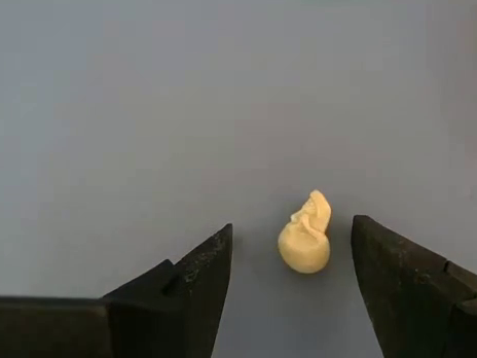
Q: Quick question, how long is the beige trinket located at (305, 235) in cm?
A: 2
